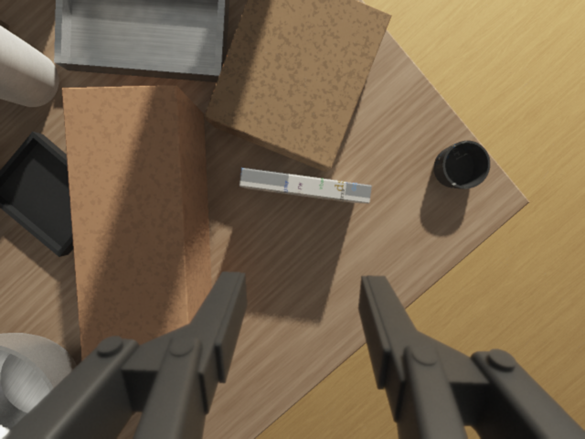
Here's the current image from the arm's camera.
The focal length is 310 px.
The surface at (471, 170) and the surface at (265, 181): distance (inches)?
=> 7.4
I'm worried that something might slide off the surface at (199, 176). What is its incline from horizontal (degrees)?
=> 90
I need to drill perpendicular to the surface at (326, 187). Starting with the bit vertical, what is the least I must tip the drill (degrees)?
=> 0
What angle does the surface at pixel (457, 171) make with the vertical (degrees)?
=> 90
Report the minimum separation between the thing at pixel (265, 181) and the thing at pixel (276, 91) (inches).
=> 0.4
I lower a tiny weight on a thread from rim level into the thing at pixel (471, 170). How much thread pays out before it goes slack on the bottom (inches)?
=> 0.7
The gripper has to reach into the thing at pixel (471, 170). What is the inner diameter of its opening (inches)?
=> 1.4
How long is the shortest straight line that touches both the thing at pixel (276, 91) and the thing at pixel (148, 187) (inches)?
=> 0.3
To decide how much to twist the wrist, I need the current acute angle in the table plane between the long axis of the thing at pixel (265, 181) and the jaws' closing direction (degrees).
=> 7
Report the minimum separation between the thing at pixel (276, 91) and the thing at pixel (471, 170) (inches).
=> 3.4
